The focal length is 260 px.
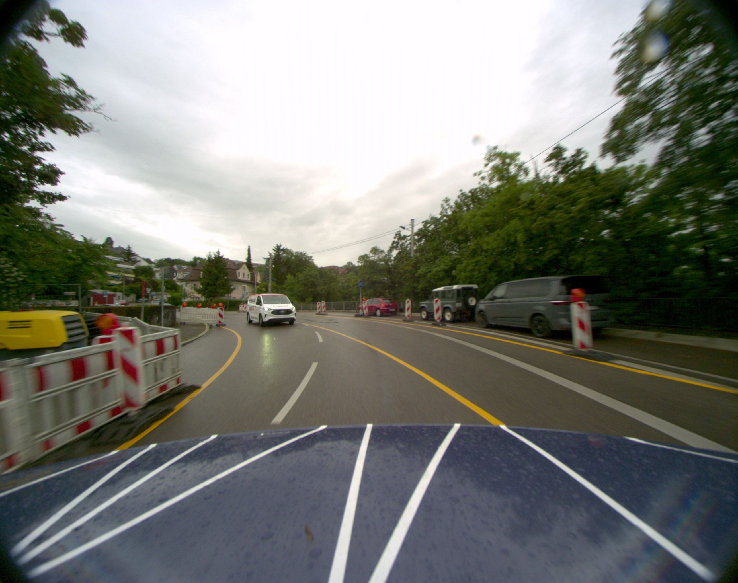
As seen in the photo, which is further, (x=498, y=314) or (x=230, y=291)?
(x=230, y=291)

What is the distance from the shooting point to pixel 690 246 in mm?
9570

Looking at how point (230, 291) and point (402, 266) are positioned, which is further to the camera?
point (230, 291)

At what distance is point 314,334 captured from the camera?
11.8 meters

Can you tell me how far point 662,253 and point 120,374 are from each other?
54.5 ft

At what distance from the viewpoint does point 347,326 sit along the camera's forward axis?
14303mm

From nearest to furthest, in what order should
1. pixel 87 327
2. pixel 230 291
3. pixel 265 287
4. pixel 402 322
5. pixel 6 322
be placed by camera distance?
1. pixel 6 322
2. pixel 87 327
3. pixel 402 322
4. pixel 265 287
5. pixel 230 291

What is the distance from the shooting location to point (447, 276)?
20.5 meters

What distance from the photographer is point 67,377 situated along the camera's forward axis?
2890 millimetres

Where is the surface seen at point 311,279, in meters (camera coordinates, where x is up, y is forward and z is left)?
(3.35, 57.40, 12.97)

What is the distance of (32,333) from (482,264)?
17346mm

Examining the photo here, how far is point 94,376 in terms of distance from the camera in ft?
10.4

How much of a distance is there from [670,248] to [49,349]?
772 inches

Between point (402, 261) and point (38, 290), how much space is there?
25690mm

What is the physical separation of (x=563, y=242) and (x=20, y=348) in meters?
16.7

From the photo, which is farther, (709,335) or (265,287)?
(265,287)

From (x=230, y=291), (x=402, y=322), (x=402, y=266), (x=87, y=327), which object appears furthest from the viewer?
(x=230, y=291)

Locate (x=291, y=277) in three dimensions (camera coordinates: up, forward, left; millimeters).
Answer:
(4166, 62965, 19294)

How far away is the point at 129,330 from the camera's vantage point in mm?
7282

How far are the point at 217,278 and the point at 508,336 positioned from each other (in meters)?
56.8

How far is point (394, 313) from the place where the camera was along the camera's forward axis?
20.9 meters

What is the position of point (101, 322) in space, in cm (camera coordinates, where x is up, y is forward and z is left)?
(-83, 760, 788)

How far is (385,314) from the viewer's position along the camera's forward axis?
20514 millimetres
